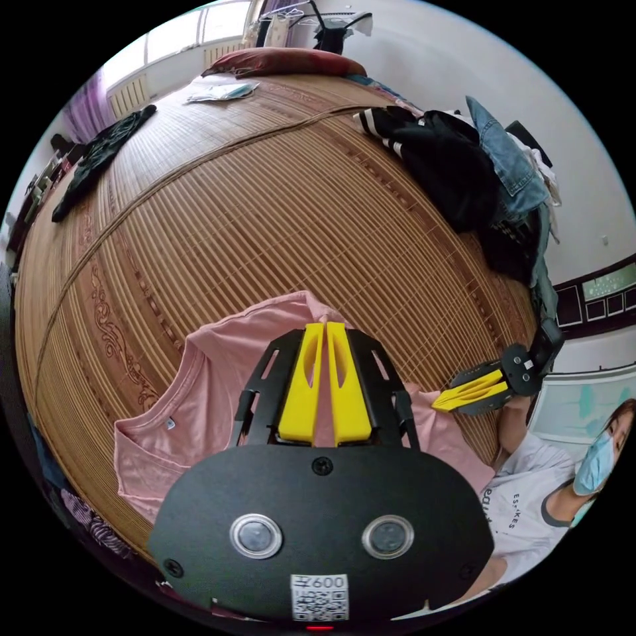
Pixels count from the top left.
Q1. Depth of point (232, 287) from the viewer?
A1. ~0.261m

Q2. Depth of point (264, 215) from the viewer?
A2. ~0.282m

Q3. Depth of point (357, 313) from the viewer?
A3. ~0.302m

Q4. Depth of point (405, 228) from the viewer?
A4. ~0.343m

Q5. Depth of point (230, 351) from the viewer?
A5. ~0.237m

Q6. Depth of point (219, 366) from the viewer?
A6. ~0.237m

